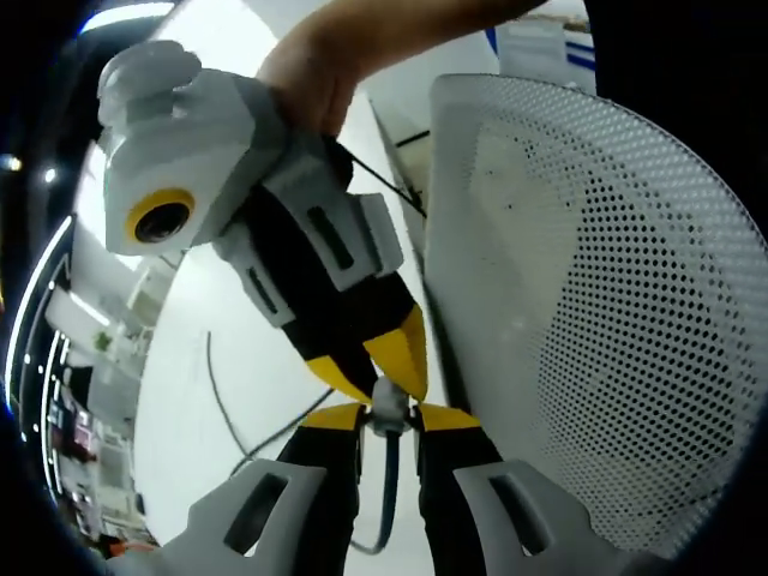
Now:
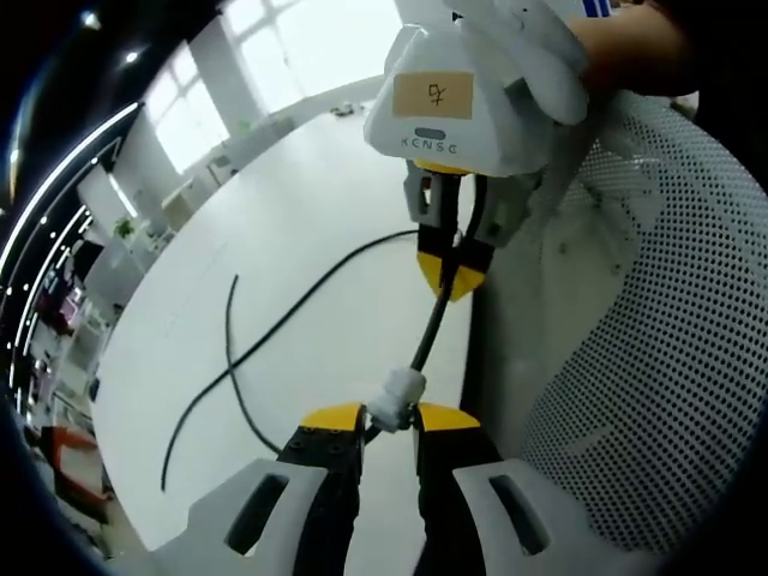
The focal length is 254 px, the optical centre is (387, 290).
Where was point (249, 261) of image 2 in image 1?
[228, 345]
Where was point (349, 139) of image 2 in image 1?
hidden
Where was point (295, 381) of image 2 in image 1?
hidden
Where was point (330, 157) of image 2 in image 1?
hidden
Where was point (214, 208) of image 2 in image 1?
[178, 299]
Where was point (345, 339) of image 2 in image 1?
[335, 392]
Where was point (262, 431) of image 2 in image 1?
hidden
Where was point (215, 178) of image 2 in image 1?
[168, 263]
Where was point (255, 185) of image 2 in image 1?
[206, 264]
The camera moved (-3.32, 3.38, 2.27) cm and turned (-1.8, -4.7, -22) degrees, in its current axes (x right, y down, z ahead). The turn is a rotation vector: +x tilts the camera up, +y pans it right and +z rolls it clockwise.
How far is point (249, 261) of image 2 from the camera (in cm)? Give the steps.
Match in image 1: (228, 345)
Lens distortion: too large to triangulate
Depth by eye ≈ 44.4 cm
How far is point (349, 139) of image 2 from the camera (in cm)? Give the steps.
Match in image 1: hidden, so can't triangulate
Depth by eye ≈ 80.1 cm
